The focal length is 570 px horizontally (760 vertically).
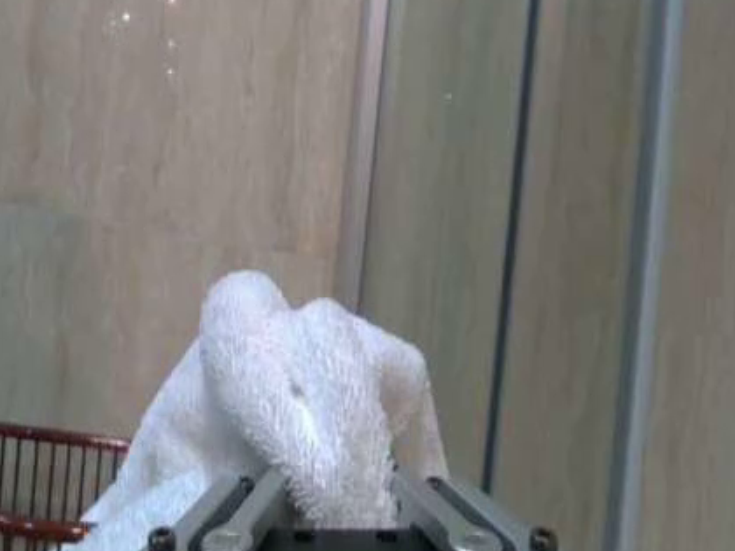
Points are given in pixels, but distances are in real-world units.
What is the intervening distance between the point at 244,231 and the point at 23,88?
0.305 m

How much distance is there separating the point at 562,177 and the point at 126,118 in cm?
54.0

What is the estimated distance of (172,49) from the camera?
0.714m

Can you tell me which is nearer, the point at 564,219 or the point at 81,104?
the point at 564,219

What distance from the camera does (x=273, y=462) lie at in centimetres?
17.7

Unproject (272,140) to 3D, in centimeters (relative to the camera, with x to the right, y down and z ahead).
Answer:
(-13.0, -13.6, 75.2)

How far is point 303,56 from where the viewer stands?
0.764 meters

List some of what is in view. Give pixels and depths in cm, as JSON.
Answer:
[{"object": "towel", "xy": [298, 390], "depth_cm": 19.1}]

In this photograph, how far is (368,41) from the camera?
2.502 feet

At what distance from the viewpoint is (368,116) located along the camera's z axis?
2.473ft

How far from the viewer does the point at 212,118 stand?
73.0 centimetres

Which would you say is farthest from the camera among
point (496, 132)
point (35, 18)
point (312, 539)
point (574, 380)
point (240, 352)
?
point (35, 18)

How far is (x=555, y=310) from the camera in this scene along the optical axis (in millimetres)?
395

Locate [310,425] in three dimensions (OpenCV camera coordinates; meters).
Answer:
(-0.019, 0.036, 0.181)

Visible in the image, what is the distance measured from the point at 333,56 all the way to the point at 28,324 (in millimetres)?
476

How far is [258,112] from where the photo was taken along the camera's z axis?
74.7cm

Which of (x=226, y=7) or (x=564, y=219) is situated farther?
(x=226, y=7)

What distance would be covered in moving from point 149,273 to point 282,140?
220mm
